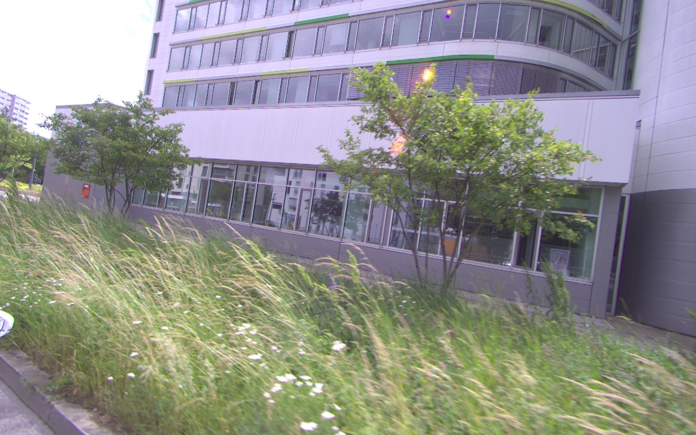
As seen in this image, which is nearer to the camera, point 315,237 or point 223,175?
point 315,237

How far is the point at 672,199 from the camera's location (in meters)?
9.88

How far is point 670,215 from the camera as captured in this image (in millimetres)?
9924

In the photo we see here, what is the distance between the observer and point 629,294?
10.7 metres

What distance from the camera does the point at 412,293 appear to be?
18.0 ft

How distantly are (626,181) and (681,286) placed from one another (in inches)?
123

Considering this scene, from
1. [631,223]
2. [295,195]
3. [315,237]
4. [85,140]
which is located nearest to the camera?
[85,140]

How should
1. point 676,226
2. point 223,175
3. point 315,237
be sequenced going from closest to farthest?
point 676,226 < point 315,237 < point 223,175

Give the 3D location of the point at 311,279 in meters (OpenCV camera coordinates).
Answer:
(-0.59, 0.77, 5.51)

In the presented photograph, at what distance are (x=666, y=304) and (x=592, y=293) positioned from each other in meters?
1.90

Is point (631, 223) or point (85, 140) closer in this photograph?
point (85, 140)

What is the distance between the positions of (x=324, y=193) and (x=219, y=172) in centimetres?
550

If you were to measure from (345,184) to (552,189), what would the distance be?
10.2 feet

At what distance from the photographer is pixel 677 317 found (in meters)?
9.48

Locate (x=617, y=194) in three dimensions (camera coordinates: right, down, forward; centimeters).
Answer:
(741, -88, 987)

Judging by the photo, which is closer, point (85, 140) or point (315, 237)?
point (85, 140)

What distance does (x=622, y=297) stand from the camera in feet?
36.2

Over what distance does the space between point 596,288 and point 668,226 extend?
2605 mm

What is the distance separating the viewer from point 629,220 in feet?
36.9

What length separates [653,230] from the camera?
406 inches

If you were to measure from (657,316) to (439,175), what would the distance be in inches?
353

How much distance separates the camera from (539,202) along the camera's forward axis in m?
5.82

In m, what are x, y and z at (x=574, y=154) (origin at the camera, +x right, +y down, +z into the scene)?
(3.22, -0.99, 5.12)
